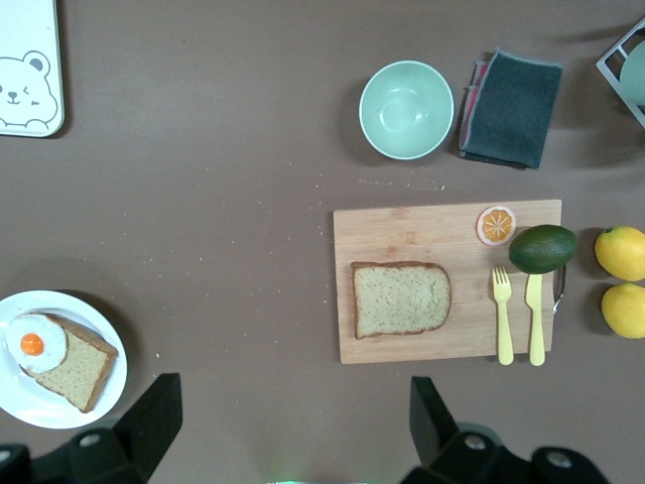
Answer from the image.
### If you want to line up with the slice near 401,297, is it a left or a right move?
The slice near 401,297 lies to the gripper's right.

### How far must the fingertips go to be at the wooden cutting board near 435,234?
Measured from the fingertips, the wooden cutting board is 43.8 cm away.

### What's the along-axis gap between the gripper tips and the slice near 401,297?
For the fingertips to be even with the slice near 401,297, the arm must advance 39.1 cm.

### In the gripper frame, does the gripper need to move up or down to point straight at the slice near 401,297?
For pointing at the slice near 401,297, the required vertical shift in the tool frame is down.

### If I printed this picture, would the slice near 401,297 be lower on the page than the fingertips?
No.

